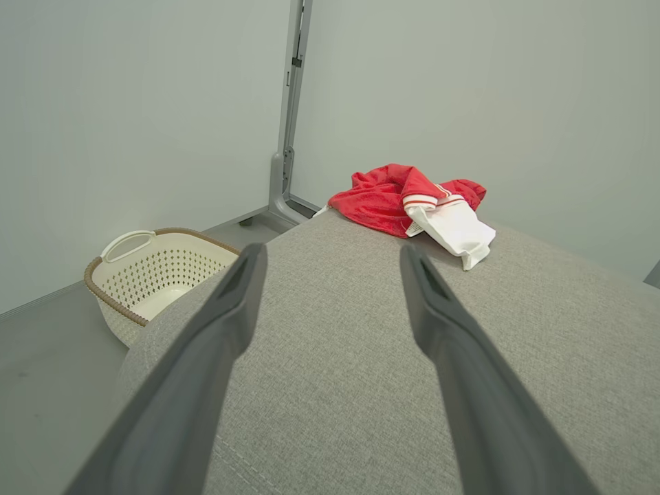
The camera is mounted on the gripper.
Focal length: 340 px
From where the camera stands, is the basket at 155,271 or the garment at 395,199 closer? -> The garment.
